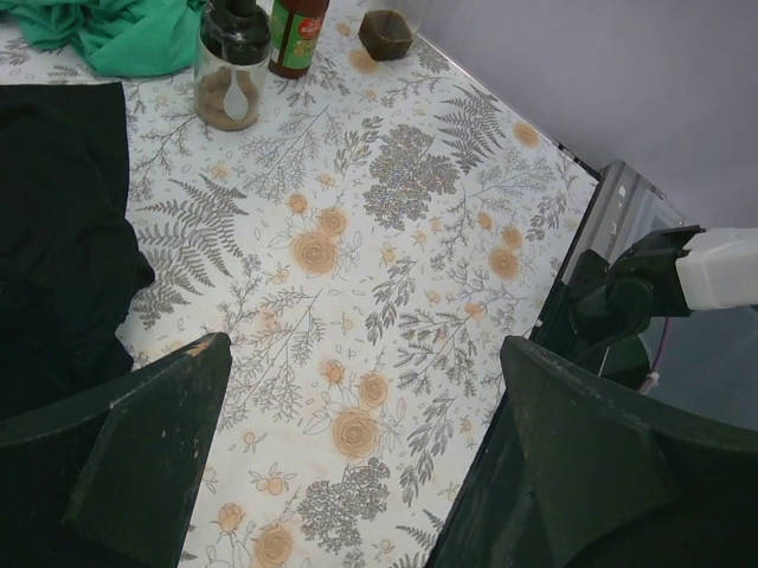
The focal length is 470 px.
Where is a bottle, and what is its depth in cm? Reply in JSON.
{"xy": [235, 30], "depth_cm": 37.7}
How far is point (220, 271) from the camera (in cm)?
41.1
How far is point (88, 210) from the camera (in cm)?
33.5
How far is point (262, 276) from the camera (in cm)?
42.3
